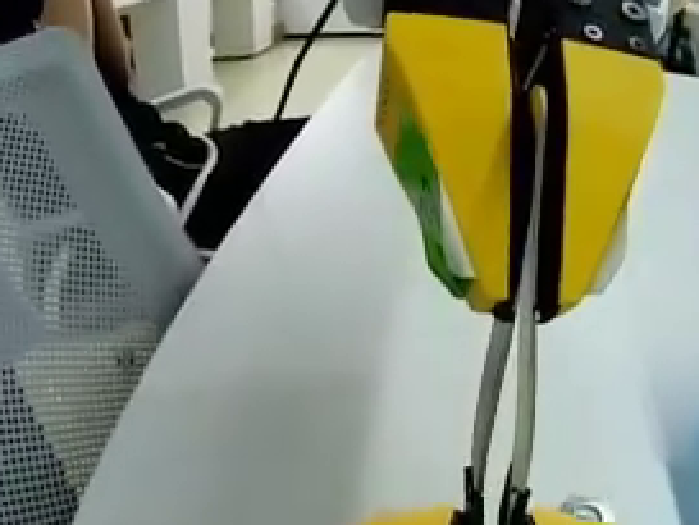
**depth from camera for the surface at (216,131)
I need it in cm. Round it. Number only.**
107

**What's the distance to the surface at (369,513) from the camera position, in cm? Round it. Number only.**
17

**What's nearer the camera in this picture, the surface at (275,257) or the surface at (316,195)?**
surface at (275,257)

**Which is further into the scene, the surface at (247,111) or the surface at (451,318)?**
surface at (247,111)

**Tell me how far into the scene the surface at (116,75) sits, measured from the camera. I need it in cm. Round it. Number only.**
89

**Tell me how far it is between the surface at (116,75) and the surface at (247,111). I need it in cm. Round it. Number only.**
204

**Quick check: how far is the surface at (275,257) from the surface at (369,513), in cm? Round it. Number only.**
17

